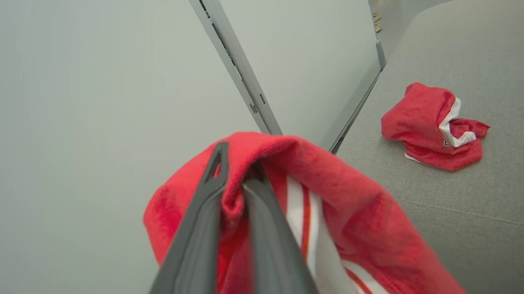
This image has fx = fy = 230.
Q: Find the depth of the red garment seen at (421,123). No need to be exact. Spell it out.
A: Forty centimetres.
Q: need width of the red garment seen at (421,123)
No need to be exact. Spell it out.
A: Sixteen centimetres.
